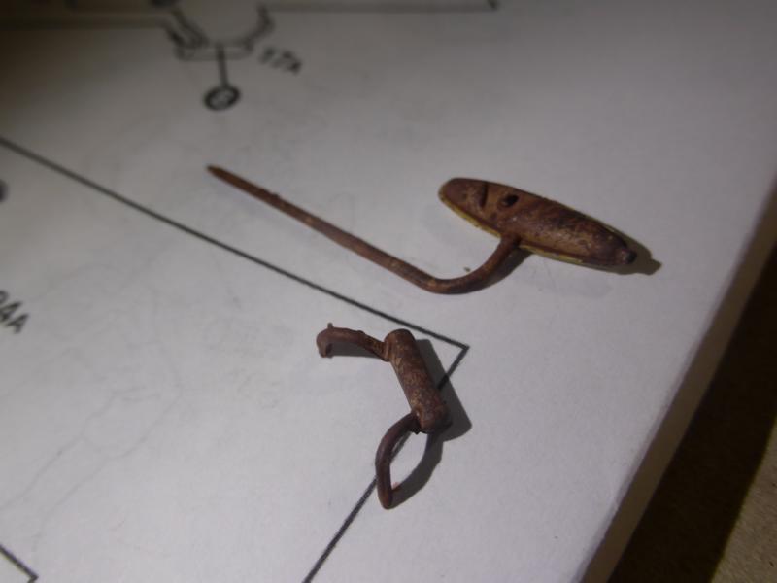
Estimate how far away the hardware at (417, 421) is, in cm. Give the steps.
Edges: (322, 329), (392, 503)
True span ≈ 2.0 cm
Apparent span = √((392 - 322)² + (503 - 329)²) = 188 px
Focal length ≈ 780 px
Distance = focal length × true span / apparent span = 780 × 2.0 / 188 = 8.3 cm
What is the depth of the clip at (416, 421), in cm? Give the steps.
Edges: (320, 331), (391, 505)
True span ≈ 2.0 cm
Apparent span = √((391 - 320)² + (505 - 331)²) = 188 px
Distance = focal length × true span / apparent span = 780 × 2.0 / 188 = 8.3 cm
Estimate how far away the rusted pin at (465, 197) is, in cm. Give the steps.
Edges: (208, 167), (634, 260)
True span ≈ 5.8 cm
Apparent span = √((634 - 208)² + (260 - 167)²) = 436 px
Distance = focal length × true span / apparent span = 780 × 5.8 / 436 = 10.4 cm
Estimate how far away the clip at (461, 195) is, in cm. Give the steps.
Edges: (209, 165), (636, 257)
True span ≈ 5.8 cm
Apparent span = √((636 - 209)² + (257 - 165)²) = 437 px
Distance = focal length × true span / apparent span = 780 × 5.8 / 437 = 10.4 cm
